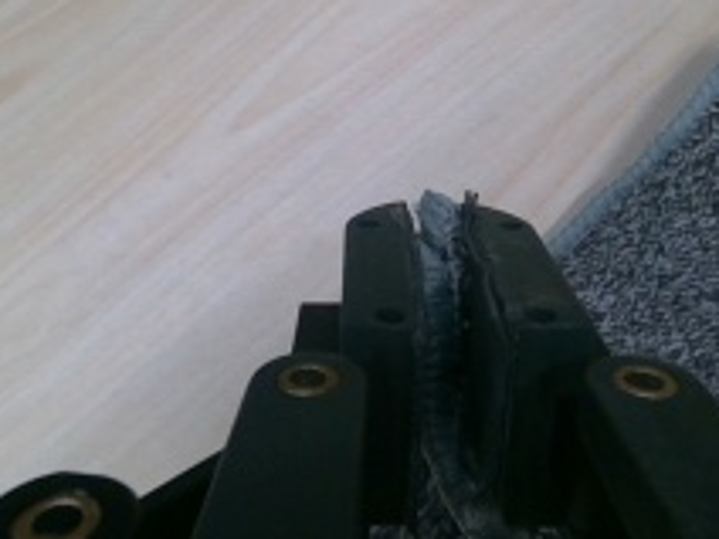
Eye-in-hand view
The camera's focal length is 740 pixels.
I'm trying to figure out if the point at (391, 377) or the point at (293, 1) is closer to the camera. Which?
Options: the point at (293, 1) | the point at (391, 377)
the point at (391, 377)
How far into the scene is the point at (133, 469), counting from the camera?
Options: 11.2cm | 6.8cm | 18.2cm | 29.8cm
18.2cm
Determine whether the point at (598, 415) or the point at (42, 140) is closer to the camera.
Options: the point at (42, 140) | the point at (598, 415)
the point at (598, 415)
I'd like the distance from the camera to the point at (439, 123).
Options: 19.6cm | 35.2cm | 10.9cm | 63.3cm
19.6cm
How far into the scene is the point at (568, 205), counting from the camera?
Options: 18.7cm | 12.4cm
18.7cm
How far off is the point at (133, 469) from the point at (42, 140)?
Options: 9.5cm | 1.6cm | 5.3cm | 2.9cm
9.5cm
